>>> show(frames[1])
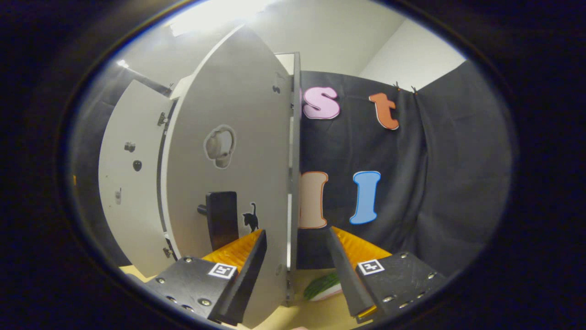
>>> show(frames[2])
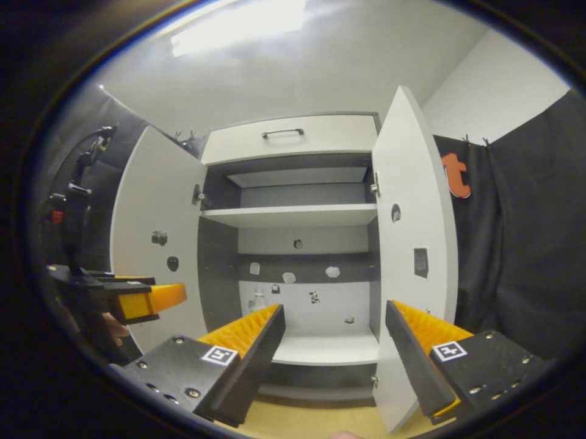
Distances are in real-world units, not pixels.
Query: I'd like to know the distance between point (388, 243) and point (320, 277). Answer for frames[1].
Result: The distance from point (388, 243) to point (320, 277) is 0.478m.
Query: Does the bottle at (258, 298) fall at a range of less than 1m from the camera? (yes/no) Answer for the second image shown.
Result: yes
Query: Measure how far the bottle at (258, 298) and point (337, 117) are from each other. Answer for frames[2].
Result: Measured point to point, the bottle at (258, 298) and point (337, 117) are 0.780m apart.
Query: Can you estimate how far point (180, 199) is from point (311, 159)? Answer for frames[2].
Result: Measured point to point, point (311, 159) and point (180, 199) are 0.363m apart.
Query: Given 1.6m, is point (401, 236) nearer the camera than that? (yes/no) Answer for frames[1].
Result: yes
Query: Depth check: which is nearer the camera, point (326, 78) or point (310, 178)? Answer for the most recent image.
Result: Out of point (326, 78) and point (310, 178), closest to the camera is point (310, 178).
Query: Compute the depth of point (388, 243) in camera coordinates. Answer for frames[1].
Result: Point (388, 243) appears at a camera distance of 0.666m.
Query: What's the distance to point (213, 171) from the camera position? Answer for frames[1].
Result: The photo places point (213, 171) at a depth of 0.130m.
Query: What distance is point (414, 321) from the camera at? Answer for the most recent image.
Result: In camera coordinates, point (414, 321) has a depth of 0.094m.
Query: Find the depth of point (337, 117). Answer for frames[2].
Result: Point (337, 117) appears at a camera distance of 0.498m.
